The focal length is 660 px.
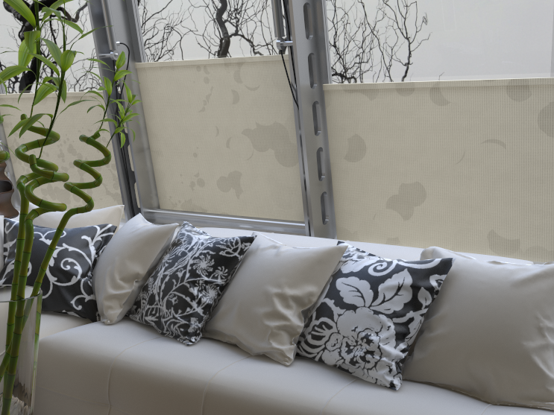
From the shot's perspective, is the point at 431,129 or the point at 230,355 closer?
the point at 230,355

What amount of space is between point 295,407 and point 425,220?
2067 millimetres

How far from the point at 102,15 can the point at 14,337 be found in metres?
3.48

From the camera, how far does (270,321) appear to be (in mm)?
2653

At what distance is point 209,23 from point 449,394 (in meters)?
2.94

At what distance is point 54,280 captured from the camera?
316cm

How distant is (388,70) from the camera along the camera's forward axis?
3914 mm

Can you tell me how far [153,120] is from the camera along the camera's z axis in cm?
479

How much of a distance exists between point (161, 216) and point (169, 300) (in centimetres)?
213

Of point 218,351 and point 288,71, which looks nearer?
point 218,351

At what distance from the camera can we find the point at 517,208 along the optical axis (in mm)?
3782

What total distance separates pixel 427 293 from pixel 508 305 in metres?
0.28

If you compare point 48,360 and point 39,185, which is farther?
point 48,360

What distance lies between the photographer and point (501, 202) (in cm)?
381

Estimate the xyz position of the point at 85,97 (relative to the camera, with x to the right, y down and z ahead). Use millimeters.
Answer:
(-1491, -852, 5039)

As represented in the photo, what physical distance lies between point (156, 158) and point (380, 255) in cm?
234

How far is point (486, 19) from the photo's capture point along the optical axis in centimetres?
357

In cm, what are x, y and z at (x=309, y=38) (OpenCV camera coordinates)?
(20, -102, 397)

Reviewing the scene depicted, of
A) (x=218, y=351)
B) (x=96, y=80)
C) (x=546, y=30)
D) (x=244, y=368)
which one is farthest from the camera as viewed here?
(x=96, y=80)

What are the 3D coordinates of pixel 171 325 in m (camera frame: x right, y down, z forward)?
(-0.46, 0.51, 2.85)

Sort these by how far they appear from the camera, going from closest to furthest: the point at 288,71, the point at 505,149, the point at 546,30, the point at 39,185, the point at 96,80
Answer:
1. the point at 39,185
2. the point at 546,30
3. the point at 505,149
4. the point at 288,71
5. the point at 96,80

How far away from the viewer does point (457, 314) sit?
2444 millimetres

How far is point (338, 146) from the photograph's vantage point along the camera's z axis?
13.7 feet
